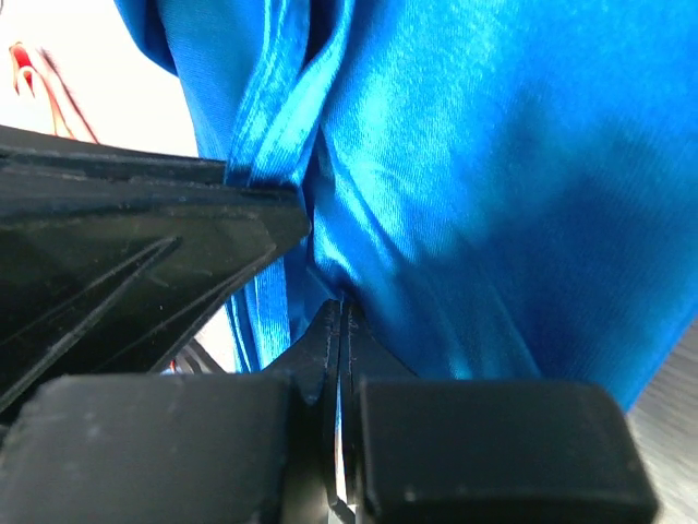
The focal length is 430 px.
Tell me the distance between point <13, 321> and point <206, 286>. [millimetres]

About 40 millimetres.

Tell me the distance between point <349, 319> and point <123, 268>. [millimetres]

About 60 millimetres.

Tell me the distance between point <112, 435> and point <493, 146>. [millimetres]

About 74 millimetres.

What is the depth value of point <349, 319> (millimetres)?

Depth: 123 millimetres.

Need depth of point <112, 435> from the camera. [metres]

Looks like 0.032 metres.

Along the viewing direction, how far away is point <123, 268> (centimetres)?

About 9.3 centimetres from the camera.

